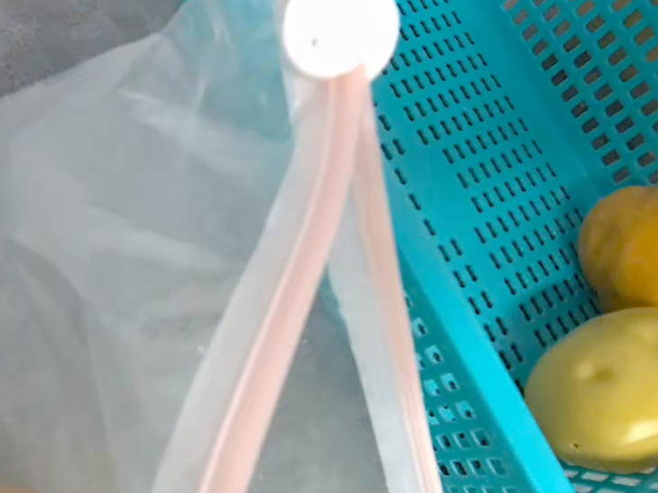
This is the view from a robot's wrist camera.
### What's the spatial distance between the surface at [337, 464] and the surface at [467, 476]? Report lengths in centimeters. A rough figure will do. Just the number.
6

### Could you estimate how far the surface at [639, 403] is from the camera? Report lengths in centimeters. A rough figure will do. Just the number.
28

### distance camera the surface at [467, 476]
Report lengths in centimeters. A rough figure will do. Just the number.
24

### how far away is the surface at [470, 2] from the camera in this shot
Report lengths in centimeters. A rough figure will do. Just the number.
43

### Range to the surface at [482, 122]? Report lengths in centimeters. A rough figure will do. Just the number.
40

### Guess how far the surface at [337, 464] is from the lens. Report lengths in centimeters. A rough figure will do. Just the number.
28

